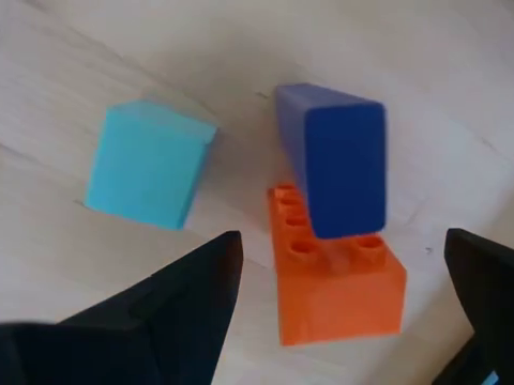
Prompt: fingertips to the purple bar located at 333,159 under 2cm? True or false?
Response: false

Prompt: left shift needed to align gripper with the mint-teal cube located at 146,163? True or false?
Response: true

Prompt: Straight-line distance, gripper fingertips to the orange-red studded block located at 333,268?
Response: Looks like 27mm.

